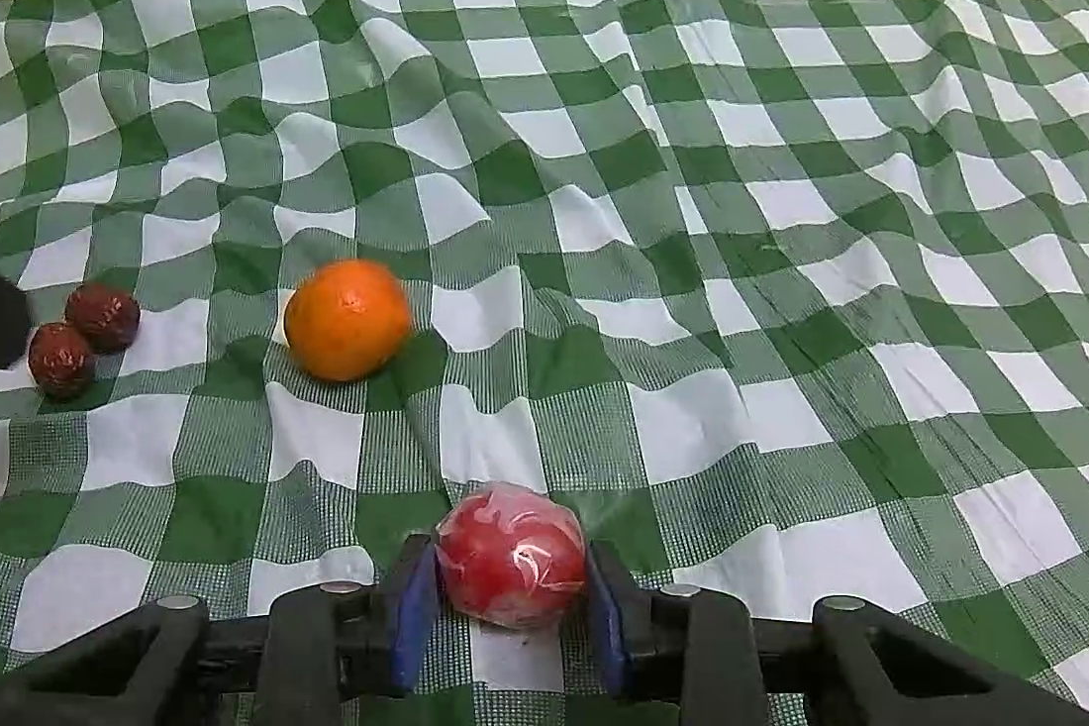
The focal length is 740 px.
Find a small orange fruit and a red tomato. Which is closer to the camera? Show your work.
Small orange fruit: pixel (349, 316), depth ~ 19.9 cm
Red tomato: pixel (509, 549), depth ~ 13.0 cm
Depths: 13.0 < 19.9
Closer to the camera: red tomato
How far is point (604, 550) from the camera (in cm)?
13.0
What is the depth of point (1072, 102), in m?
0.33
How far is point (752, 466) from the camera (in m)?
0.18
